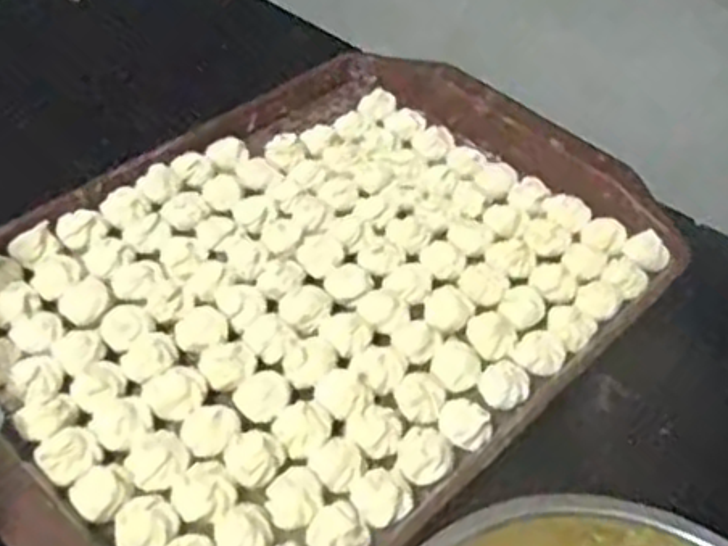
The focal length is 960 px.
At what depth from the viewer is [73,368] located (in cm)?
50.9

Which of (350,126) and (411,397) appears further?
(350,126)

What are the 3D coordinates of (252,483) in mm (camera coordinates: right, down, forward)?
(-53, 99, 473)

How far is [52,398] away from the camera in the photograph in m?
0.497

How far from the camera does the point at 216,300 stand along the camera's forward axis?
21.51 inches

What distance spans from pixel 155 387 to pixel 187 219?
124 mm

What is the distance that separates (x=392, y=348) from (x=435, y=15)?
289 mm

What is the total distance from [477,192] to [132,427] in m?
0.263

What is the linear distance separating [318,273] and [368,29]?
262 millimetres

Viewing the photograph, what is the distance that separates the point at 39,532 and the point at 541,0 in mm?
431

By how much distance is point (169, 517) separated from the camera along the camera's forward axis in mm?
458

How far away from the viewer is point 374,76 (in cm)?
70.9

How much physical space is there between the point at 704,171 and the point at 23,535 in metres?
0.434

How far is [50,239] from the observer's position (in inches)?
22.47

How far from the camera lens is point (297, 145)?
642mm

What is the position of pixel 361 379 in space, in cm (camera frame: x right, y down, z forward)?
(-0.1, 5.5, 51.2)

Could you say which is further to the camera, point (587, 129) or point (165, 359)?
point (587, 129)

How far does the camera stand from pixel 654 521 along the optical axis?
1.297ft

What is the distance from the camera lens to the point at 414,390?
1.676 feet

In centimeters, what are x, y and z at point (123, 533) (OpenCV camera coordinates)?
(-10.8, 11.6, 45.3)
